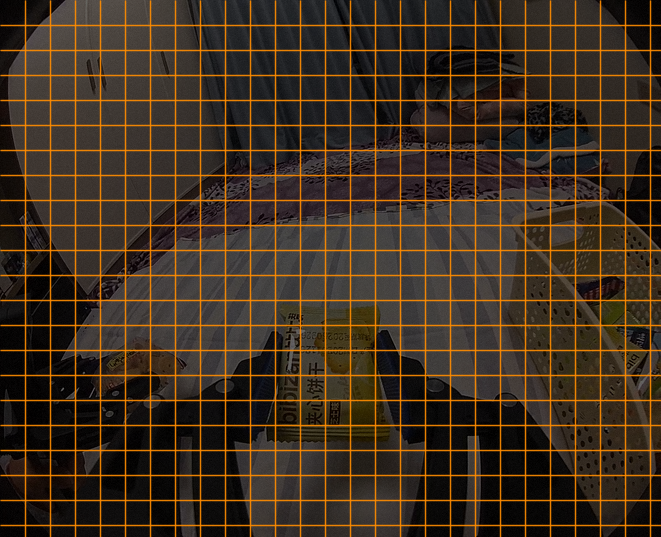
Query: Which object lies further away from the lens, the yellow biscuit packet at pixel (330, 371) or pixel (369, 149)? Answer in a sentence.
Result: Comparing how far the yellow biscuit packet at pixel (330, 371) and pixel (369, 149) are from the camera, the farther is pixel (369, 149).
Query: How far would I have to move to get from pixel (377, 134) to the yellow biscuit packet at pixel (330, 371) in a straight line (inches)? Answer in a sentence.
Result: The segment joining pixel (377, 134) and the yellow biscuit packet at pixel (330, 371) has a length of 57.4 inches.
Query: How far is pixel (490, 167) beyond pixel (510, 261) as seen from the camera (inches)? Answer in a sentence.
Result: Taking pixel (510, 261) as the reference, pixel (490, 167) is farther away by 18.0 inches.
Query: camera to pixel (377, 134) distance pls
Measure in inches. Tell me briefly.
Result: The distance from the camera to pixel (377, 134) is 50.2 inches.
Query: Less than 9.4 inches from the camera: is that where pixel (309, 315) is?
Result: yes
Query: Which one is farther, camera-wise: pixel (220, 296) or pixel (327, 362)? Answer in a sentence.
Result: From the camera's viewpoint, the farther of pixel (220, 296) and pixel (327, 362) is pixel (220, 296).
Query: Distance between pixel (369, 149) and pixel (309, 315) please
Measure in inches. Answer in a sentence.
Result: A straight line from pixel (369, 149) to pixel (309, 315) would be 49.6 inches long.
